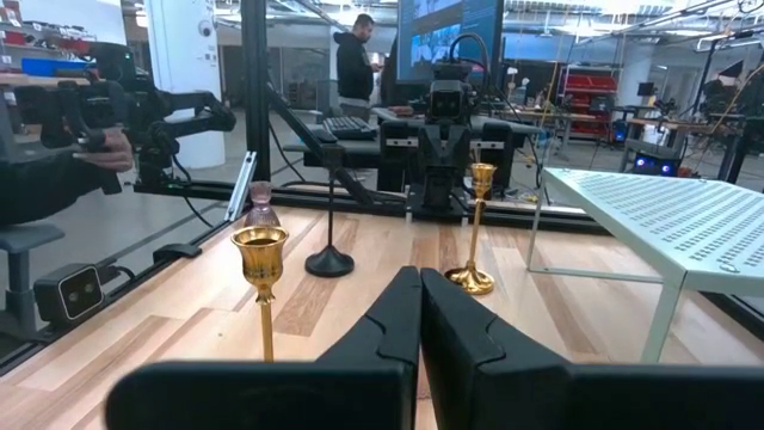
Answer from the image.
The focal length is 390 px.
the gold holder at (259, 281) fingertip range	14.9 centimeters
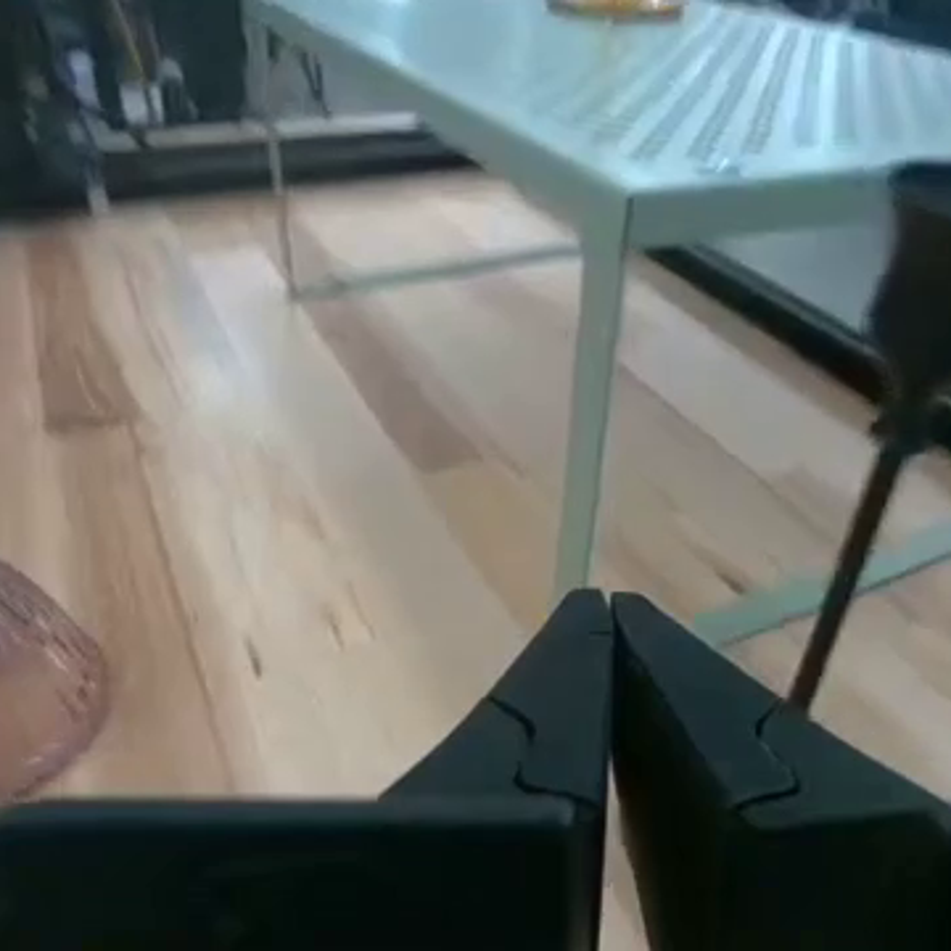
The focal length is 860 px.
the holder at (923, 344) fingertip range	7.6 centimeters
